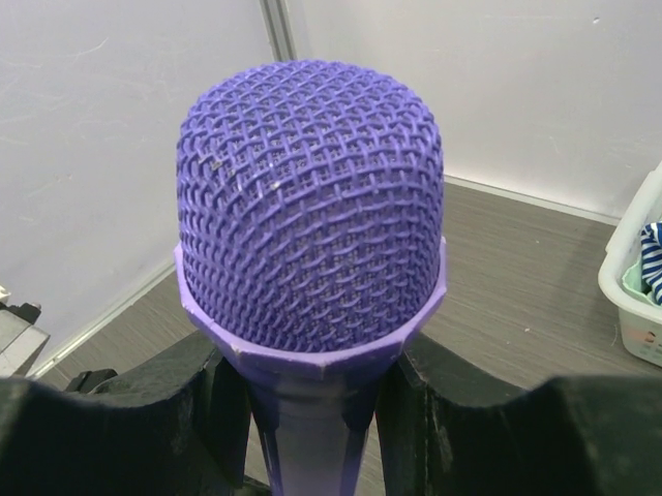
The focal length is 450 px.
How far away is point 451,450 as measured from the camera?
0.062 metres

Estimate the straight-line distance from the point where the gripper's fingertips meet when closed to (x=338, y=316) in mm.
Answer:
73

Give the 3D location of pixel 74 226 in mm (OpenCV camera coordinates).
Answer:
(-364, -30, 626)

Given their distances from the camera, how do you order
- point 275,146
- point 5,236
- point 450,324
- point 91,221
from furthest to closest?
point 91,221, point 5,236, point 450,324, point 275,146

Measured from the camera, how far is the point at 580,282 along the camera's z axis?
1.630ft

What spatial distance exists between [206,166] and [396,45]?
666 millimetres

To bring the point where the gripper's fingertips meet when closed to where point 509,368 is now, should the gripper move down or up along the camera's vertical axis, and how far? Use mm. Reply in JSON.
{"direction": "down", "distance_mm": 98}

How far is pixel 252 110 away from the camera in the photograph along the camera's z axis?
2.85 inches

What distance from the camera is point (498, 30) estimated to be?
55.9 cm

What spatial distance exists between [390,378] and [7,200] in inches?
24.35

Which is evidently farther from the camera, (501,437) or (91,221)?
(91,221)

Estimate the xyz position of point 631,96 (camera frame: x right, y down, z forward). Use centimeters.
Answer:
(34.1, -17.2, 51.1)

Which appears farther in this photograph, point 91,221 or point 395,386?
point 91,221

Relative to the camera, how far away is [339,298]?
0.244ft

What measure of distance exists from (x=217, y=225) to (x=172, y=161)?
693mm

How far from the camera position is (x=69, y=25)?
54.0cm

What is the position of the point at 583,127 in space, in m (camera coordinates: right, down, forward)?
(0.318, -0.151, 0.565)

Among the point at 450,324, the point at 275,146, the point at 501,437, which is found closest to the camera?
the point at 501,437

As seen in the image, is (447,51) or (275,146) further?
(447,51)

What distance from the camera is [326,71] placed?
7.9cm

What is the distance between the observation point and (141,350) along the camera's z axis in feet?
1.771

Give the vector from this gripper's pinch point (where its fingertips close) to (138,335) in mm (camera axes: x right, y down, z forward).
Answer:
(-238, 91, 408)

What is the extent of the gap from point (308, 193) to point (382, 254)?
1.6cm

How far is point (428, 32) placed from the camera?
616 millimetres

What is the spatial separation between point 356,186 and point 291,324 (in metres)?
0.026

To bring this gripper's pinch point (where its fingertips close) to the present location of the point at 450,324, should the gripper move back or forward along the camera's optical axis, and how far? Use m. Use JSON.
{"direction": "forward", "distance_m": 0.339}

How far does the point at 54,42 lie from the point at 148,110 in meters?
0.144
